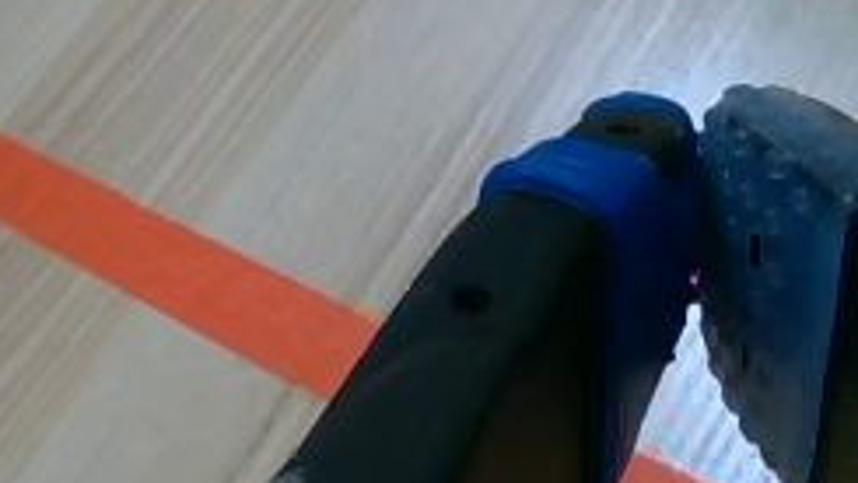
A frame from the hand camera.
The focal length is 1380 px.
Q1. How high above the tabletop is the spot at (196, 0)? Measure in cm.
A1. approximately 0.0 centimetres

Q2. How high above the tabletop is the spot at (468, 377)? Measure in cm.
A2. approximately 16.8 centimetres

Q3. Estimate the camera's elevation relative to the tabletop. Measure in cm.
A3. approximately 23.9 centimetres

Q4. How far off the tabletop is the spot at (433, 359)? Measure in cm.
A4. approximately 16.8 centimetres

